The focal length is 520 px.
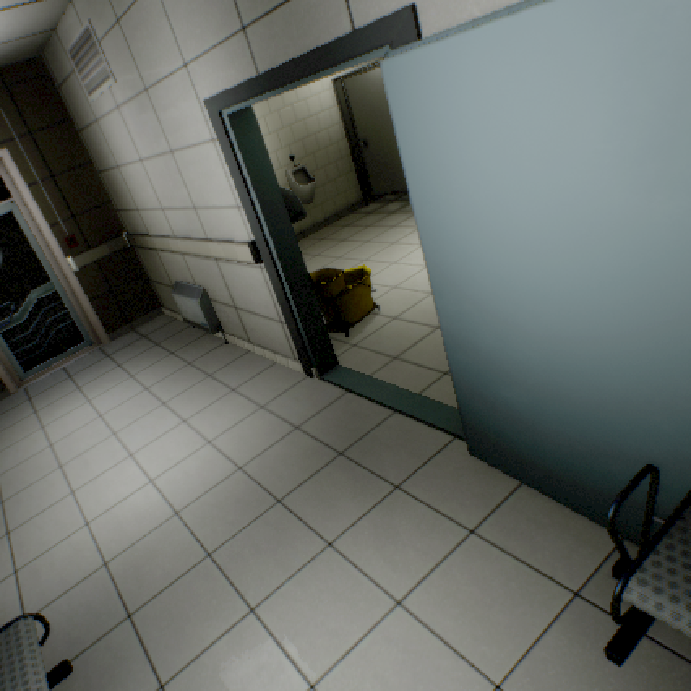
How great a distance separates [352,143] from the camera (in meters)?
8.21

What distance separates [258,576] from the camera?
103 inches

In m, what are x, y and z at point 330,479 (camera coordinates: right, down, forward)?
(-0.11, 0.81, 3.14)

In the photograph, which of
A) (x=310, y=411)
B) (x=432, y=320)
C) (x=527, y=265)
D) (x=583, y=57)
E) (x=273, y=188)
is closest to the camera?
(x=583, y=57)

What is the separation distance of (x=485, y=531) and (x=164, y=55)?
3569 mm

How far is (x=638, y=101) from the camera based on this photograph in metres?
1.45

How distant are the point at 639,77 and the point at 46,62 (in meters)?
6.26

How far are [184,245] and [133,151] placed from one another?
3.34 ft

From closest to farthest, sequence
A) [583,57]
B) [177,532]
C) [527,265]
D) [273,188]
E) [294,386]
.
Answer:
[583,57] < [527,265] < [177,532] < [273,188] < [294,386]

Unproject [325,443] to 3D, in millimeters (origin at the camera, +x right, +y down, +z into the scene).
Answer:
(-155, 653, 3452)

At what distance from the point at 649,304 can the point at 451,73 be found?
988mm

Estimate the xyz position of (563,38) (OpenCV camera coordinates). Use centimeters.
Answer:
(58, -84, 151)

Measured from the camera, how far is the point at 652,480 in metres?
1.85

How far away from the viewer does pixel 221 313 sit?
5209 mm

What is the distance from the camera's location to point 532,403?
2.36 meters

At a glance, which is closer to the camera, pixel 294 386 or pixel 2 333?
pixel 294 386

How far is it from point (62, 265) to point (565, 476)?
5876 mm

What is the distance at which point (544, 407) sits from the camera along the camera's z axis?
7.59 ft

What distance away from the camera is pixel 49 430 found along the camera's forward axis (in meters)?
4.74

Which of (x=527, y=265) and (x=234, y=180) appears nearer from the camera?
(x=527, y=265)

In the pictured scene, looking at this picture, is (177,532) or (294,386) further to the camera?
(294,386)

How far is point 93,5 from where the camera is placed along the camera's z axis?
3883mm

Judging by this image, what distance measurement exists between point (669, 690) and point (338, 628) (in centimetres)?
118
